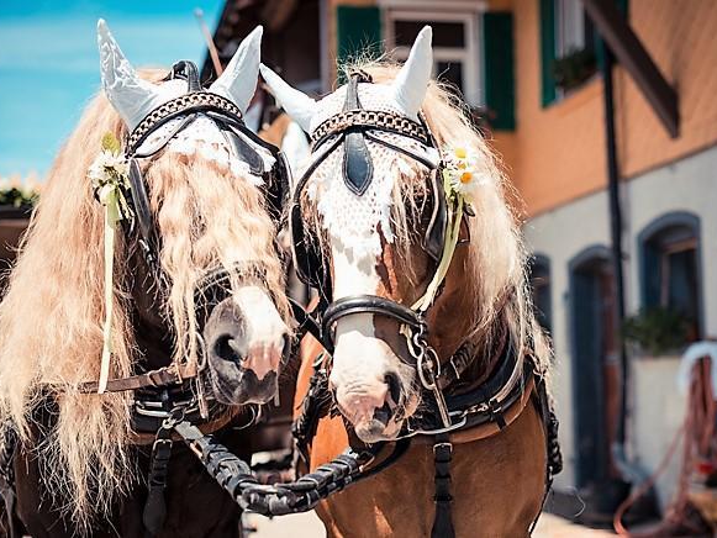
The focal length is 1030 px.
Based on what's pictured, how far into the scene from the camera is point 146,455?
3014 millimetres

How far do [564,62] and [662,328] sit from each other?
3092mm

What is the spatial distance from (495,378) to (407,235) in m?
0.61

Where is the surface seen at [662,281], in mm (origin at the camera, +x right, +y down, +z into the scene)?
(2465, 105, 8351)

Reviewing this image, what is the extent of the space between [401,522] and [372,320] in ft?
2.35

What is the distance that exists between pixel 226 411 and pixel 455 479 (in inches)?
26.5

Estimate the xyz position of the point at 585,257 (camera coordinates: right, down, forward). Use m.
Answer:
(2.10, -0.11, 9.53)

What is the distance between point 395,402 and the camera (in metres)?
2.40

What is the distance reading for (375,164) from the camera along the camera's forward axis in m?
2.57

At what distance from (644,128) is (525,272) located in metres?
5.87

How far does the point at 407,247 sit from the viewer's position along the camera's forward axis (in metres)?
2.53

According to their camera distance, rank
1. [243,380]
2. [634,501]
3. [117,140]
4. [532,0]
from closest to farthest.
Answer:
[243,380], [117,140], [634,501], [532,0]

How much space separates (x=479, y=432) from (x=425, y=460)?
173mm

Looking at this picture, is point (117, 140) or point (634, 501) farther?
point (634, 501)

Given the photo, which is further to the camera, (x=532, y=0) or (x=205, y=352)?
(x=532, y=0)

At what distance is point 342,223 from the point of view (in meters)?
2.49

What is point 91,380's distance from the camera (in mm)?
2768

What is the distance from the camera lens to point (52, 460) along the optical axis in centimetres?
290

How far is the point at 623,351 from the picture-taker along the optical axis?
842cm

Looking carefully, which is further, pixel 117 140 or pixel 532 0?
pixel 532 0

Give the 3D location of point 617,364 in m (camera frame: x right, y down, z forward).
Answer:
(2.23, 0.82, 8.85)

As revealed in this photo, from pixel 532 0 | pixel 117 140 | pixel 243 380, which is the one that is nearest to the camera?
pixel 243 380

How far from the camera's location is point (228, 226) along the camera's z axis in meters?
2.55
